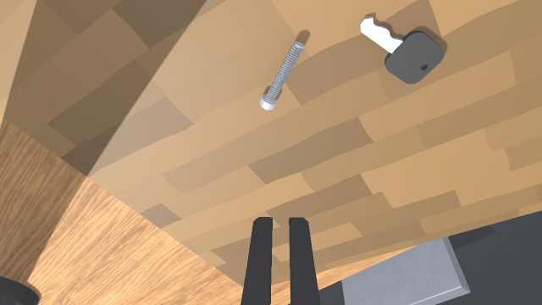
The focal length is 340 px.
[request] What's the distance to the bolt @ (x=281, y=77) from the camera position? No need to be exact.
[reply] Around 0.19m
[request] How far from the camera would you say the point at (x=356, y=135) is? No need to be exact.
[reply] Around 0.23m
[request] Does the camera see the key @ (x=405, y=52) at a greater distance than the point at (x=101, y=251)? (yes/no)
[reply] No
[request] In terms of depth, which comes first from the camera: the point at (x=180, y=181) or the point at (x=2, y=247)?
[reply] The point at (x=180, y=181)
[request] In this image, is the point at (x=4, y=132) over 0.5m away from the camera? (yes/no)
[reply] No
